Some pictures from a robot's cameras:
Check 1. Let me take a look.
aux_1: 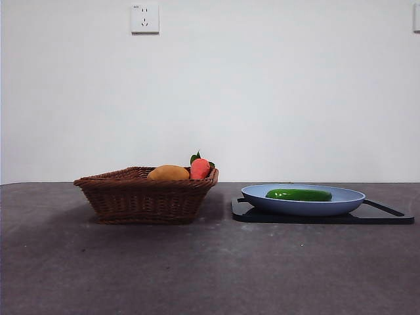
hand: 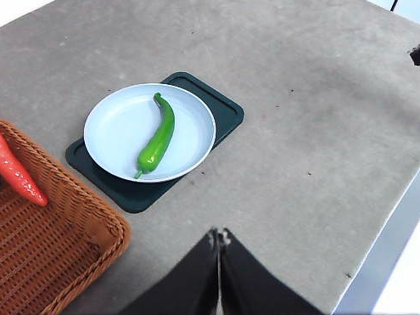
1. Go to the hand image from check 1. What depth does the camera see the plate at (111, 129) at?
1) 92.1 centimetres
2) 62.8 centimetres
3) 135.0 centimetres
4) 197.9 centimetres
2) 62.8 centimetres
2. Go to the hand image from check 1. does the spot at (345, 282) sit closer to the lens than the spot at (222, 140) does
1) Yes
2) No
1) Yes
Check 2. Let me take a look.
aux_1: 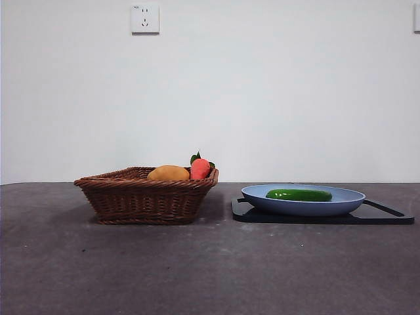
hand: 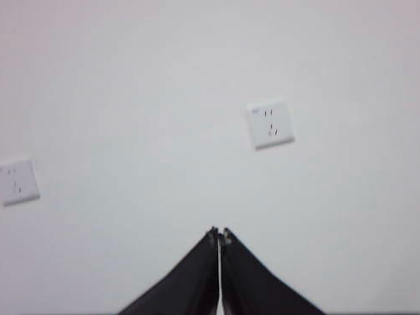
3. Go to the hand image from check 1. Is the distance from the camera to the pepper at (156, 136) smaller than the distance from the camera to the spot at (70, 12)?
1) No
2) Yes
2) Yes
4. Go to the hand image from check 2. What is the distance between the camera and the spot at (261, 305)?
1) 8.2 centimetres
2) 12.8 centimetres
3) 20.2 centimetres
1) 8.2 centimetres
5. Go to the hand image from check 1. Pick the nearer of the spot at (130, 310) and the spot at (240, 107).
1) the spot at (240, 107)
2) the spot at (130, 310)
2) the spot at (130, 310)
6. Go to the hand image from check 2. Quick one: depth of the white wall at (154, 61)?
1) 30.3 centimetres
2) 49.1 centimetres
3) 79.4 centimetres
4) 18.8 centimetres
3) 79.4 centimetres
